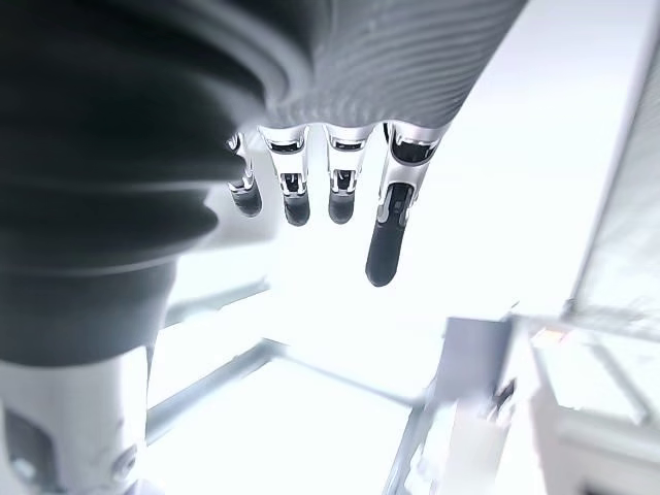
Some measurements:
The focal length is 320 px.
The depth of point (36, 455) is 61 millimeters.
As for point (184, 59) and point (400, 187), the farther away is point (400, 187).
The camera depth at point (474, 369) is 1113 millimeters.
From the lens, point (391, 177) is about 118 millimeters away.
The distance from the camera to point (395, 163) is 112 millimeters.
The distance from the camera to point (210, 129) is 56 millimeters.
